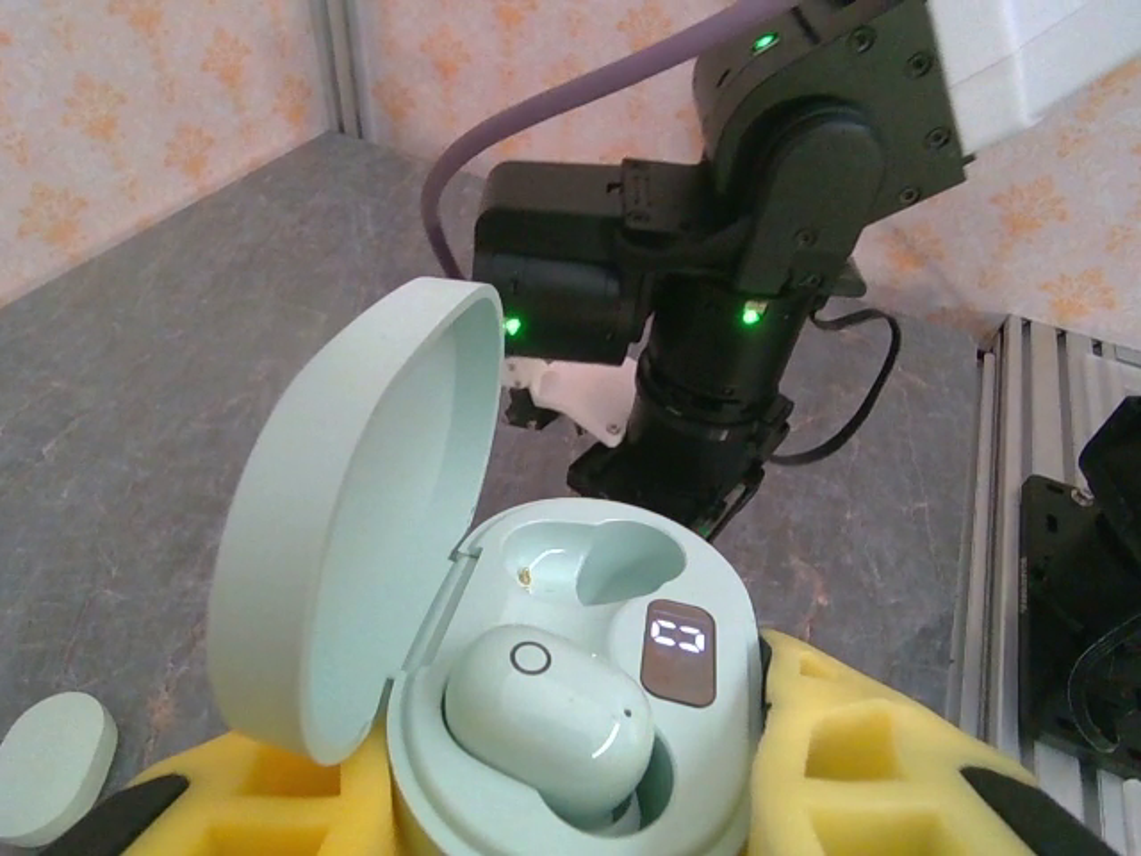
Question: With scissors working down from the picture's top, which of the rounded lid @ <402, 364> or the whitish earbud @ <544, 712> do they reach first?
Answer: the rounded lid

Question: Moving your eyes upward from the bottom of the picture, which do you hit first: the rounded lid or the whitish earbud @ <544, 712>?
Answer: the whitish earbud

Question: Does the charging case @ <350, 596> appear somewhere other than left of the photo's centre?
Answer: no

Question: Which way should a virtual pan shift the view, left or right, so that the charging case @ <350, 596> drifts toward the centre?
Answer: left

